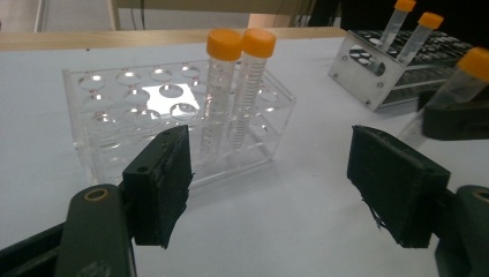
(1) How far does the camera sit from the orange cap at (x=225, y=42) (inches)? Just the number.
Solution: 5.5
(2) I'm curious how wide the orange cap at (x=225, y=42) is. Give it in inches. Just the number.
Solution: 0.8
